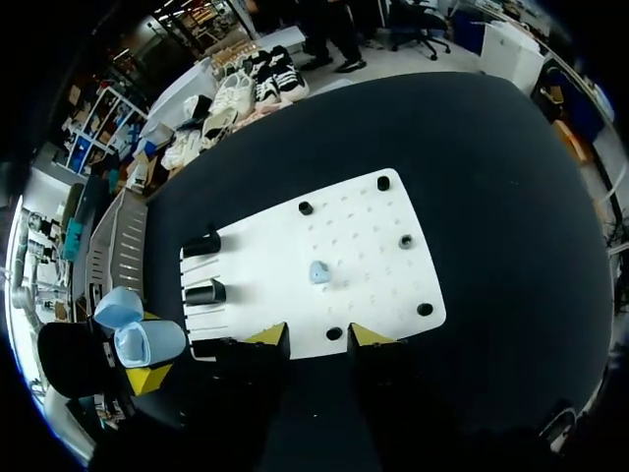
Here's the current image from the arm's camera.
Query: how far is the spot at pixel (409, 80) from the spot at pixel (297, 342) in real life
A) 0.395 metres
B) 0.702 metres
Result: A) 0.395 metres
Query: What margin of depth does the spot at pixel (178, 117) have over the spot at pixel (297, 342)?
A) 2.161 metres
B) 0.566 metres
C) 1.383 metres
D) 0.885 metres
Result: B) 0.566 metres
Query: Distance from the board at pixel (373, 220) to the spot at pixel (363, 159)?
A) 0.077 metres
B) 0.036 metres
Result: A) 0.077 metres
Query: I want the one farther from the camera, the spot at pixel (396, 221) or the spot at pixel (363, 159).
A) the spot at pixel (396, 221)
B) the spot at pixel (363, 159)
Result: B) the spot at pixel (363, 159)
